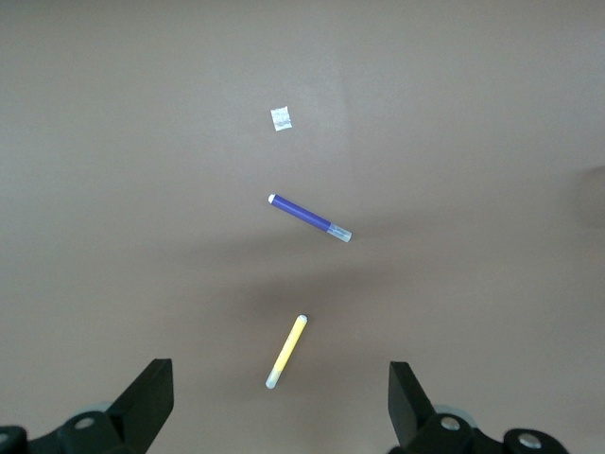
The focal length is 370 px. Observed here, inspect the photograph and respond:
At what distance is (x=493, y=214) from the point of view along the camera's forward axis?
54.2 cm

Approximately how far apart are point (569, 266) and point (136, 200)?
2.169 ft

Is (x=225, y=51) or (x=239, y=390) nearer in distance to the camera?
(x=225, y=51)

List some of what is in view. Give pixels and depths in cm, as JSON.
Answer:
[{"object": "purple-blue pen", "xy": [309, 217], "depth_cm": 53.7}, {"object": "yellow pen", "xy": [287, 351], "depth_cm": 57.5}, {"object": "small white scrap", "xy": [280, 117], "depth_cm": 51.3}]

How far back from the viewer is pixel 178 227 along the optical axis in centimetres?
54.2

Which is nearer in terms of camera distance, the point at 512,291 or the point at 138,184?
the point at 138,184

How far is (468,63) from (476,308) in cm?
36.2

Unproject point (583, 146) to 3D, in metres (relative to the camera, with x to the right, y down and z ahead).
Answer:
(0.401, -0.122, 0.523)

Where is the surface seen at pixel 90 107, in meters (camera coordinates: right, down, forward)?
(-0.301, -0.173, 0.508)

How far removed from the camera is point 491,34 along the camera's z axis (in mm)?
493

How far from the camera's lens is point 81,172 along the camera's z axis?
0.525 meters

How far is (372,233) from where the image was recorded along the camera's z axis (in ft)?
1.791

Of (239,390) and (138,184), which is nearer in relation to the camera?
(138,184)

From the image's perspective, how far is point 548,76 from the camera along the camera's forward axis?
50.4cm

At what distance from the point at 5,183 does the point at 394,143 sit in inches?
22.26

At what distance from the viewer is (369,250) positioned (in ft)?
1.808

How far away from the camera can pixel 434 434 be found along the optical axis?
0.327 feet

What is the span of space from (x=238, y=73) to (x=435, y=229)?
35.9 cm
